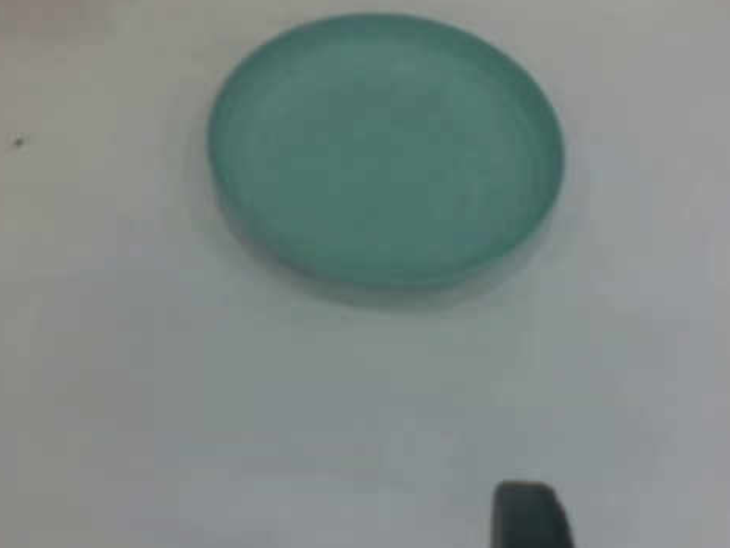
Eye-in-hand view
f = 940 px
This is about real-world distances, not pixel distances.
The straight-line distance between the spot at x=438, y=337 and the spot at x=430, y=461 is 7.1 cm.
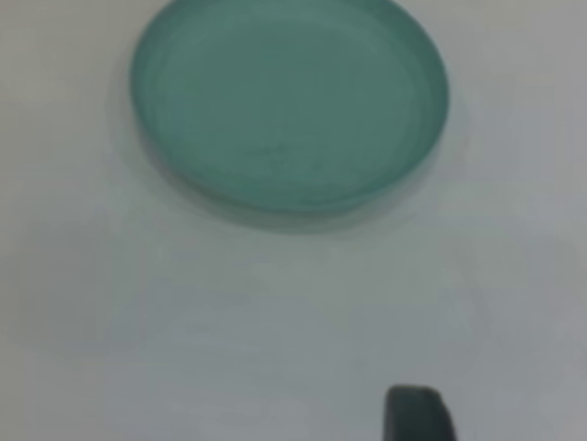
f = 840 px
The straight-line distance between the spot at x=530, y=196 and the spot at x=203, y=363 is 23.0 cm.
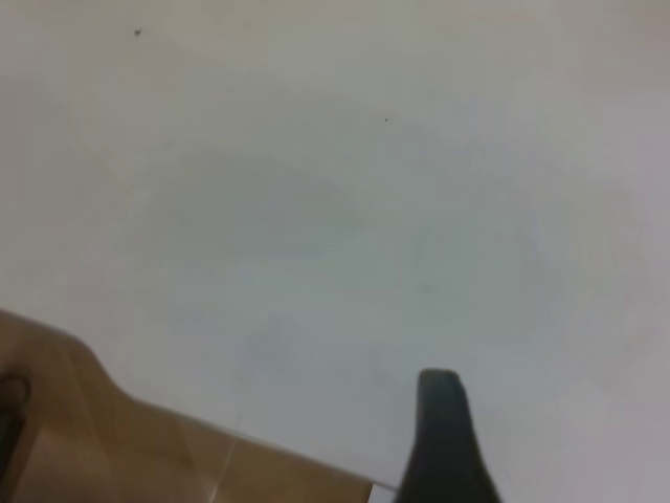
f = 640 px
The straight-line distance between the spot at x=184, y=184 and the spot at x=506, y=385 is 26.7 cm.
